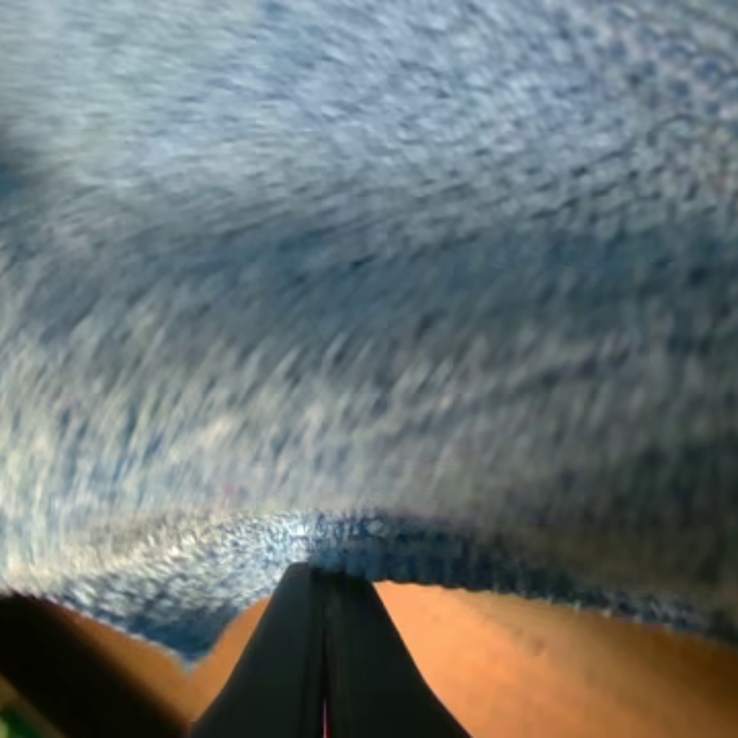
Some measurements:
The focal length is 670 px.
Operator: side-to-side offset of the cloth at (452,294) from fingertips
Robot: It's 0.6 in right.
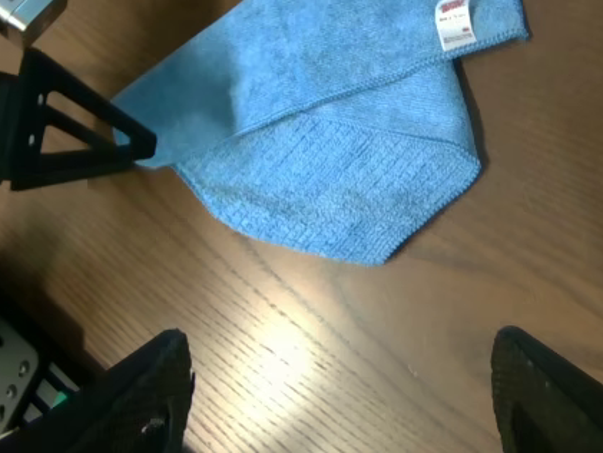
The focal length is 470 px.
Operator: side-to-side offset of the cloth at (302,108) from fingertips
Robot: It's 0.9 in left.
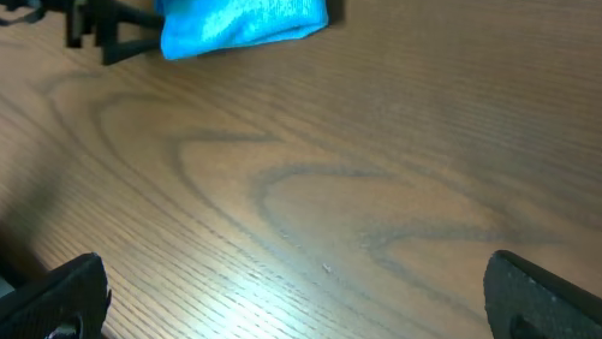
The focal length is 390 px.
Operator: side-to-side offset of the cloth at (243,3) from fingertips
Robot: It's 1.6 in left.
